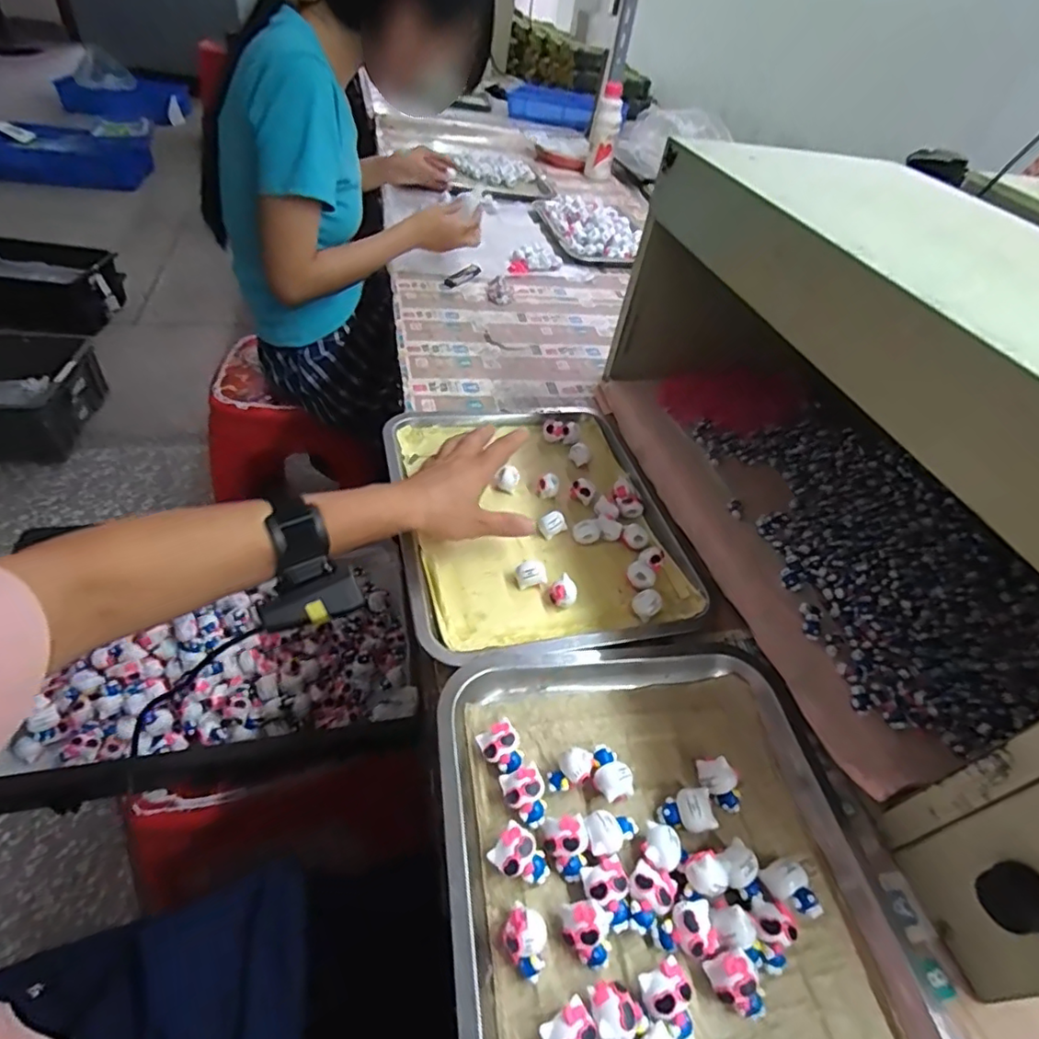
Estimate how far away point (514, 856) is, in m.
0.331
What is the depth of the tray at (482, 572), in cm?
56.2
